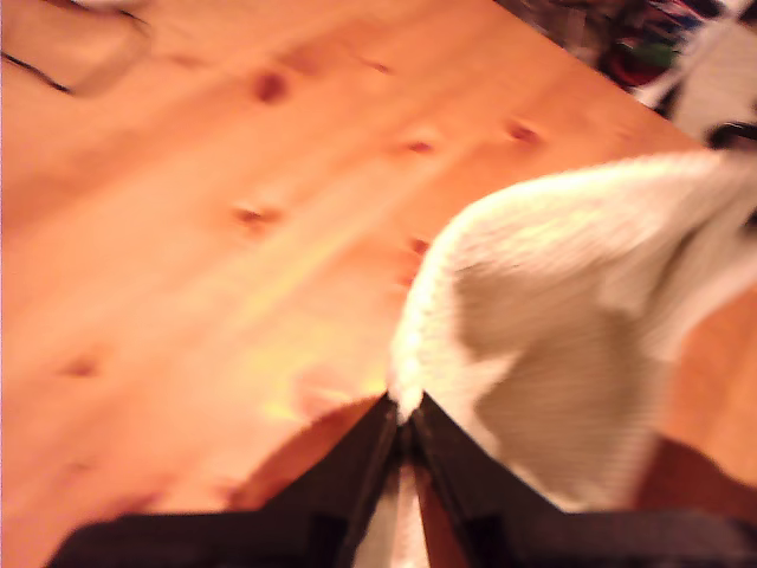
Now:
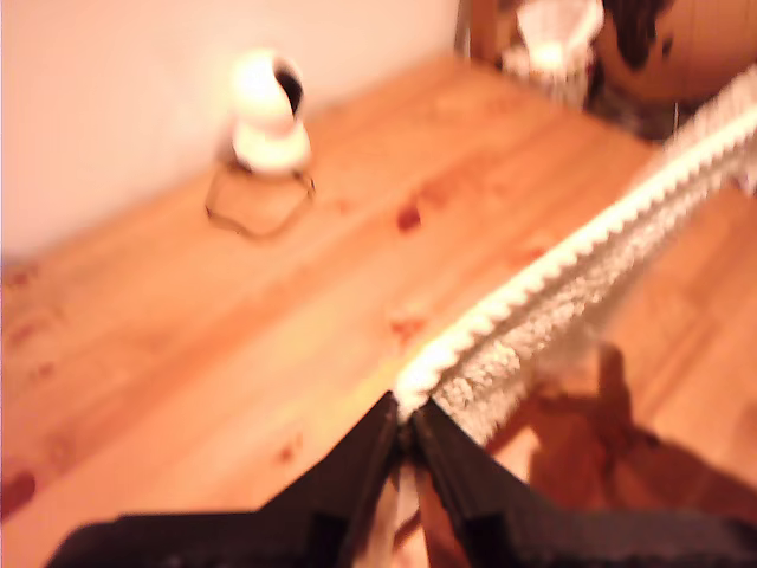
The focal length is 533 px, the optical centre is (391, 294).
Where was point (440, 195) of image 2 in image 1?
[310, 64]
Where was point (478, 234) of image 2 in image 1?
[354, 116]
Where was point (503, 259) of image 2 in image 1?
[380, 148]
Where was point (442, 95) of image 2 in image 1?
out of view
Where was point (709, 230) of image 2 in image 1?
[596, 138]
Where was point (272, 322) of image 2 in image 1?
[77, 199]
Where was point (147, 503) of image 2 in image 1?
out of view
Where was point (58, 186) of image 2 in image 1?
out of view
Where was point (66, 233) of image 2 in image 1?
out of view
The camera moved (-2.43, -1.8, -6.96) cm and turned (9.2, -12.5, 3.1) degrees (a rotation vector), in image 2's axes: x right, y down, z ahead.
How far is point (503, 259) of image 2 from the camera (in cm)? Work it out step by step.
Match in image 1: (380, 148)
Lens distortion: small
With the camera's turn undone = (380, 148) rotated by (-9.2, 12.5, -3.1) degrees = (491, 233)
Shift in y = 233 − 259 = -26 px
Pixels from centre = 233 − 294 = -61 px
Depth = (focal length × move down − pixels from centre × move ahead) / shift = (533 × (-1.8) − (-61) × (-6.96)) / (-26) = (-959.4 − 424.56) / (-26) = -1383.96 / (-26) = 53.2 cm
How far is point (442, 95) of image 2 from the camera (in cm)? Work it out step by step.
Match in image 1: out of view, so can't triangulate
Depth ≈ 73.2 cm
